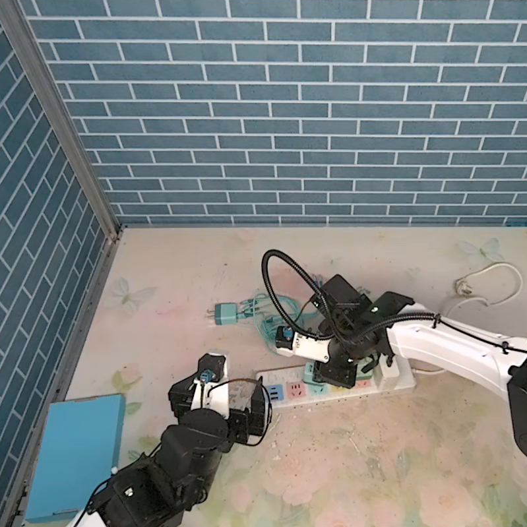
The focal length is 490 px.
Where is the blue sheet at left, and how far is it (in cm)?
(79, 447), 85.0 cm
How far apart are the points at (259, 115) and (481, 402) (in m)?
0.741
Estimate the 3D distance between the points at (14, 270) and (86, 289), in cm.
28.9
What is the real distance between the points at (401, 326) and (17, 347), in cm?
71.7
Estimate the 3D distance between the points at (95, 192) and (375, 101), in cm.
69.2
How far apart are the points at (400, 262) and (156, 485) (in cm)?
75.9
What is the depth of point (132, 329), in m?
1.055
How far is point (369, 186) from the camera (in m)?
1.186
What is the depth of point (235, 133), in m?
1.072
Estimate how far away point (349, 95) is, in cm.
100.2
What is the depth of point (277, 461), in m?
0.869
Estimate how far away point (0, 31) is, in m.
0.861
